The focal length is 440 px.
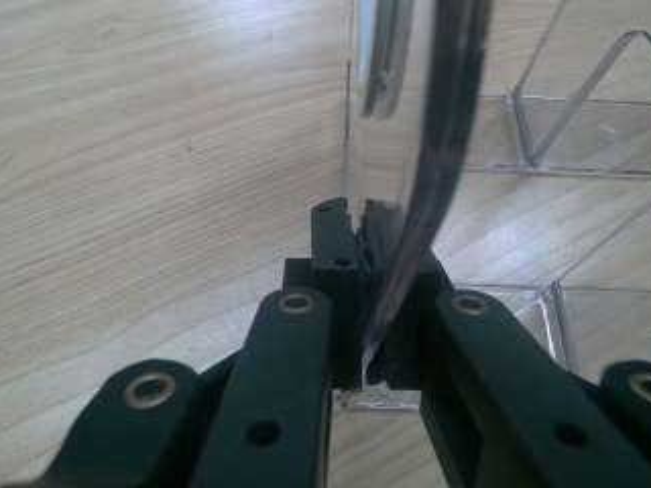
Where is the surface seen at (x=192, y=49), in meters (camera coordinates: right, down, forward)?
(-0.067, -0.098, 0.222)

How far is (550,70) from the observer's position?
0.718 feet

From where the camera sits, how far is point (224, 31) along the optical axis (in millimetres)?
229

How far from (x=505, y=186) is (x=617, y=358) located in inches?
3.08

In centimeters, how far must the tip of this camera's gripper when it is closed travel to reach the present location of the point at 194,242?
8.8

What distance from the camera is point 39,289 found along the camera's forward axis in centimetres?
16.5

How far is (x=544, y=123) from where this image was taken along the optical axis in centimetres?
20.3

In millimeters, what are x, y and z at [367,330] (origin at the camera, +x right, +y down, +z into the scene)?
(8, 17, 85)

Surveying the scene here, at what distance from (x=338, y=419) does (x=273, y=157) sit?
0.110 meters

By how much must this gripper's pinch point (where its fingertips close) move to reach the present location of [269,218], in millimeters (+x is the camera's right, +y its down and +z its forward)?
(-28, -6, 72)

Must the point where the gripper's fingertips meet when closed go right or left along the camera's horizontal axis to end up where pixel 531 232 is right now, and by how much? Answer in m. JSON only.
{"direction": "right", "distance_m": 0.078}

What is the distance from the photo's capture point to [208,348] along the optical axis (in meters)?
0.156

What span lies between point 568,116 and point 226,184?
16.1cm

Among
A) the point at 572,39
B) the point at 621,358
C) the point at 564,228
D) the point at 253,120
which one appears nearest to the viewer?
the point at 621,358

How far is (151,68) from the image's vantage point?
0.710 ft

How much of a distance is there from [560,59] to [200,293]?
0.209 m

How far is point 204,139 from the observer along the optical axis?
19.7 cm

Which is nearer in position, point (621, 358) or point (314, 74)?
point (621, 358)

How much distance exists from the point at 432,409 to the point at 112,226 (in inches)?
5.82

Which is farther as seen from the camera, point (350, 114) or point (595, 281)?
point (350, 114)

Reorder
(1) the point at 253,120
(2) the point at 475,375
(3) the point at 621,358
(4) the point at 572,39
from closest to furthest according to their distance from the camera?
(2) the point at 475,375 → (3) the point at 621,358 → (1) the point at 253,120 → (4) the point at 572,39

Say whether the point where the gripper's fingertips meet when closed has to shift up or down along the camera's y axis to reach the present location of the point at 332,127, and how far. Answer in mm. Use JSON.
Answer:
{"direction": "up", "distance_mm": 49}

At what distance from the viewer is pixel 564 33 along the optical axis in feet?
0.758

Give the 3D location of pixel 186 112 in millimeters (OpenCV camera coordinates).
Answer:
(-64, -61, 204)

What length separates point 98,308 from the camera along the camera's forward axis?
0.533ft

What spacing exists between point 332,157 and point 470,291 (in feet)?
0.401

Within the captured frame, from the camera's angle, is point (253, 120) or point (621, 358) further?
point (253, 120)
